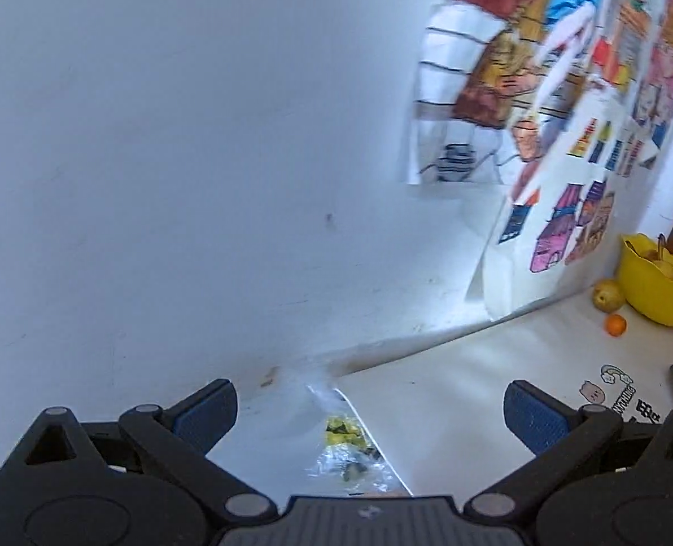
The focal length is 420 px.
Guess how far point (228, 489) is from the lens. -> 63 mm.
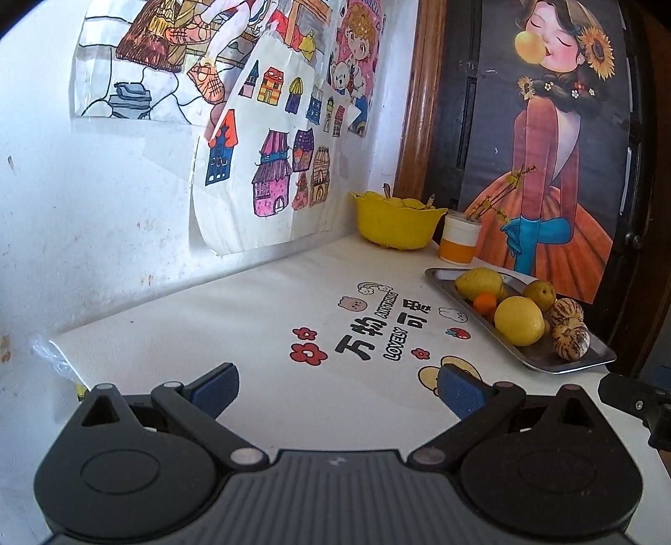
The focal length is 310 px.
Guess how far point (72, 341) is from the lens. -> 141 mm.
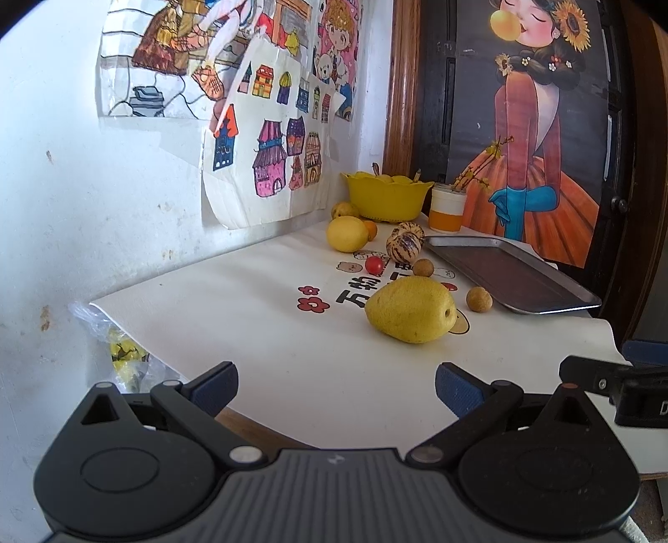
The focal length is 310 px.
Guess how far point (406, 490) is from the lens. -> 46 mm.
